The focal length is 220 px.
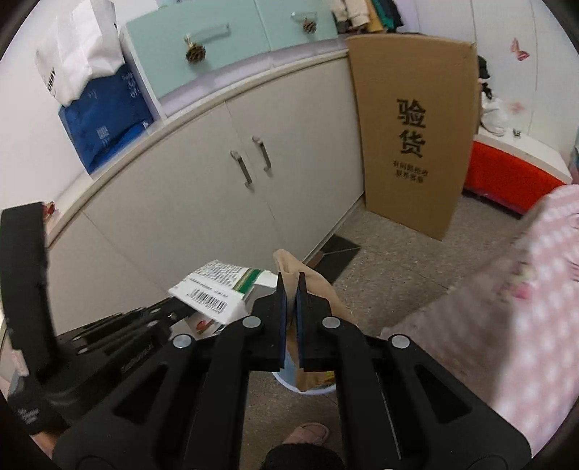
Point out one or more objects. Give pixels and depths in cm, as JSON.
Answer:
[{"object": "floor", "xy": [398, 260], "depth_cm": 86.5}]

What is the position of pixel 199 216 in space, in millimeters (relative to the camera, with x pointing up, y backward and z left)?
(15, -494, 213)

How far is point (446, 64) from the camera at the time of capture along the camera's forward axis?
393 mm

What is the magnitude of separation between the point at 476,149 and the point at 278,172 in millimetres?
955

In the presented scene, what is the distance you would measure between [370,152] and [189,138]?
70.8 cm

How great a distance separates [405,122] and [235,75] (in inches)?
22.55

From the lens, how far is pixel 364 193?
1.045 meters

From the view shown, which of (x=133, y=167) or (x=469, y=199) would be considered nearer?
(x=133, y=167)

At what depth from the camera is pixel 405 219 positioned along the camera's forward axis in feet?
3.093

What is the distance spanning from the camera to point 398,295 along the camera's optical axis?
76.3cm

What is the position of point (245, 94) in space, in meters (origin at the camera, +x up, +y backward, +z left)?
(0.298, -0.452, 0.105)

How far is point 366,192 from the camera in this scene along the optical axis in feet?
3.379

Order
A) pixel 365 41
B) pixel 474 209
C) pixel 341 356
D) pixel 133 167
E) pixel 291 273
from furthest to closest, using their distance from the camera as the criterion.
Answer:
pixel 474 209 > pixel 365 41 > pixel 133 167 > pixel 291 273 > pixel 341 356

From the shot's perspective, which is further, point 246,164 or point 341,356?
point 246,164

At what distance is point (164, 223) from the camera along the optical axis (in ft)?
1.416

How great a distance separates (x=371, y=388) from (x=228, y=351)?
46 mm

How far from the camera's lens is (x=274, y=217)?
0.683m

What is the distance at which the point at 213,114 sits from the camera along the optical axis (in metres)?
0.421
